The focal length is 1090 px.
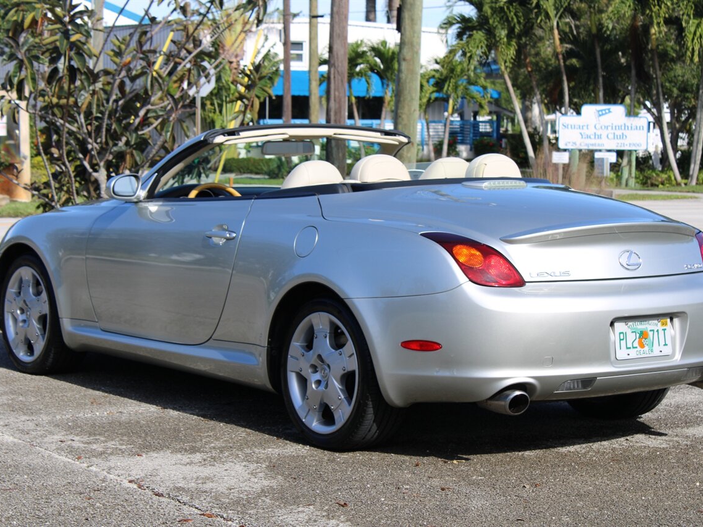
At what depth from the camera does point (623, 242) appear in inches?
183

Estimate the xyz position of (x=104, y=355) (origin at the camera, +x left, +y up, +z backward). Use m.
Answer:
(1.70, -0.64, -7.52)

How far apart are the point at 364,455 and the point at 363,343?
0.53 meters

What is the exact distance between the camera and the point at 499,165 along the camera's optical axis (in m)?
5.87

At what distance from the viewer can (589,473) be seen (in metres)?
4.55

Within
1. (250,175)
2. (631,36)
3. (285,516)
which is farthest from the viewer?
(631,36)

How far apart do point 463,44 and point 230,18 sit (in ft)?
76.3

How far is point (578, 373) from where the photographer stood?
445 centimetres

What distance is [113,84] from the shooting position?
39.5 feet

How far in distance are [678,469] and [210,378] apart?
2.71 metres

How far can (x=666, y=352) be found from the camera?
467cm

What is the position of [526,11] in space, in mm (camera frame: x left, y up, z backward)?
(-5542, 7971, -34387)

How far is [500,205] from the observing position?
482 cm

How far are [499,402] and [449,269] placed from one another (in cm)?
58

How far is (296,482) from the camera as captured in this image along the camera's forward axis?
4381 millimetres

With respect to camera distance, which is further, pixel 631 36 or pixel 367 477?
pixel 631 36

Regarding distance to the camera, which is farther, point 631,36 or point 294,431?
point 631,36

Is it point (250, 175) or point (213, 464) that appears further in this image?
point (250, 175)

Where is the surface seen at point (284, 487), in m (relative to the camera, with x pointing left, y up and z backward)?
(0.26, -0.89, -4.32)

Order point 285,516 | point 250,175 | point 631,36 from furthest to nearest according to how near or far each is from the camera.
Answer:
point 631,36
point 250,175
point 285,516

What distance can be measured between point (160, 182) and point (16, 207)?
1777 centimetres

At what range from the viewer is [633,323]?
4563 millimetres

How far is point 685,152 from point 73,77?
110ft
